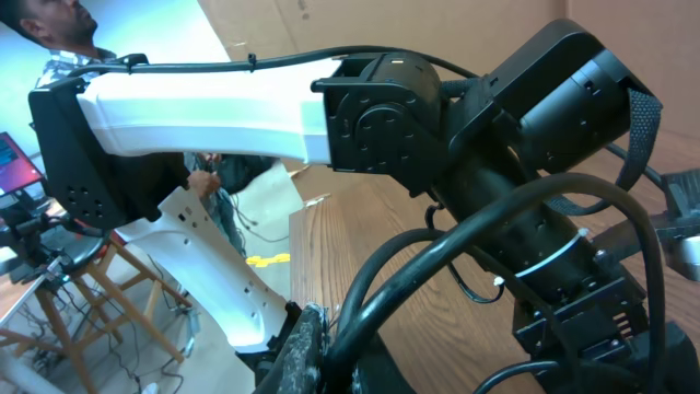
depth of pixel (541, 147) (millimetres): 189
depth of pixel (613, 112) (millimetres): 171
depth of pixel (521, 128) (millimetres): 193
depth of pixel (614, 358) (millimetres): 169
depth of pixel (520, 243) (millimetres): 204
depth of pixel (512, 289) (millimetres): 215
